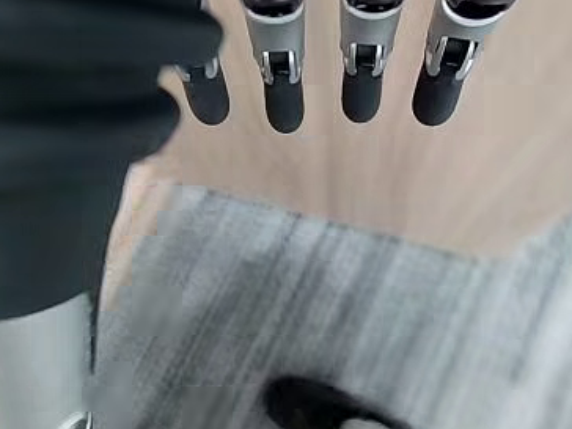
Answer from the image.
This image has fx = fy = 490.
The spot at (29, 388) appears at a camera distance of seven centimetres.
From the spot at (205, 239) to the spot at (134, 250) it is nine centimetres.
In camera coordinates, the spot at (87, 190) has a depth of six centimetres.
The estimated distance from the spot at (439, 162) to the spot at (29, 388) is thirty-six centimetres.
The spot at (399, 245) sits sixty-three centimetres from the camera.
